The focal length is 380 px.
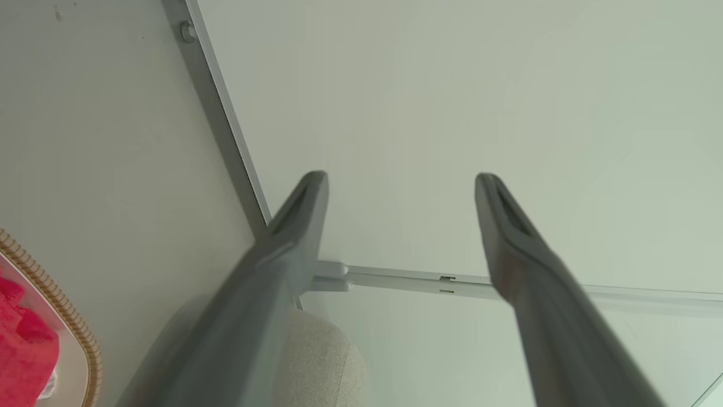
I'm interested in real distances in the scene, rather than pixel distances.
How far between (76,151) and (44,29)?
15.3 cm

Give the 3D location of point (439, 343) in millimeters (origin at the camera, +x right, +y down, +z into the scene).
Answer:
(224, 395, 1107)

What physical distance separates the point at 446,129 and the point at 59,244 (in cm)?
57.0

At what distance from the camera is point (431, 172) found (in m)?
0.700

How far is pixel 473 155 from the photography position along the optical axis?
0.654 m

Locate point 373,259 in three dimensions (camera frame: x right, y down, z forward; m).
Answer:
(0.032, 0.130, 0.913)

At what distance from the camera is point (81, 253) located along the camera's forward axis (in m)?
0.535

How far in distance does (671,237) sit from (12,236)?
997 mm

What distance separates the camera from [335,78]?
61.1 centimetres

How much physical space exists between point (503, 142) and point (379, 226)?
329mm

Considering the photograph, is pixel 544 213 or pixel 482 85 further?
pixel 544 213

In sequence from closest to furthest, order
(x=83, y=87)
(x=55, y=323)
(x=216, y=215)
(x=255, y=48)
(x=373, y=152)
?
(x=55, y=323), (x=83, y=87), (x=255, y=48), (x=373, y=152), (x=216, y=215)

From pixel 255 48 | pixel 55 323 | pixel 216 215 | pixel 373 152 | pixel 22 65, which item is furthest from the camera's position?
pixel 216 215

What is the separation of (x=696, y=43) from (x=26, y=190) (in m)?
0.853

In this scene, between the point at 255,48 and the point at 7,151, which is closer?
the point at 7,151

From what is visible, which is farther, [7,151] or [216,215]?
[216,215]

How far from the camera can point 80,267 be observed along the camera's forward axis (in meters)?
0.536

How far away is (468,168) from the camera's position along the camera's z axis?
0.673 metres

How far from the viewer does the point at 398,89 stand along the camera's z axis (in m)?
0.599

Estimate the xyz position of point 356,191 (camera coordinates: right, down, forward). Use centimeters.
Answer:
(-0.7, -2.7, 77.5)

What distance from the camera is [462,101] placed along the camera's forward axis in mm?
588

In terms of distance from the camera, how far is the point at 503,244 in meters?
0.081

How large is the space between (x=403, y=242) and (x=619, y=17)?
57.7cm
